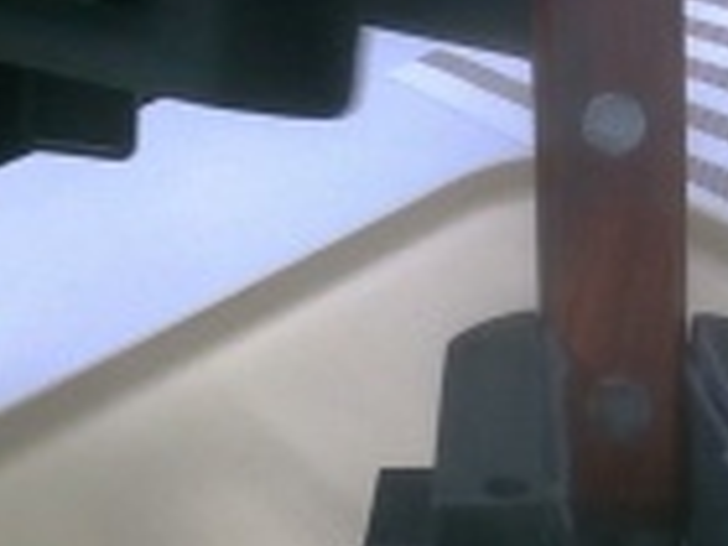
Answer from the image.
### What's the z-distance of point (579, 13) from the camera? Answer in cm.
8.9

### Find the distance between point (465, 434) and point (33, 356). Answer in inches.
11.2

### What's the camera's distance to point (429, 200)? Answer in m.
0.324

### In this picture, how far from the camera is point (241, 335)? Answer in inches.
12.1

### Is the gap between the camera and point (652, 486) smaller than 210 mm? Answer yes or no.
Yes

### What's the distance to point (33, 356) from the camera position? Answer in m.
0.344

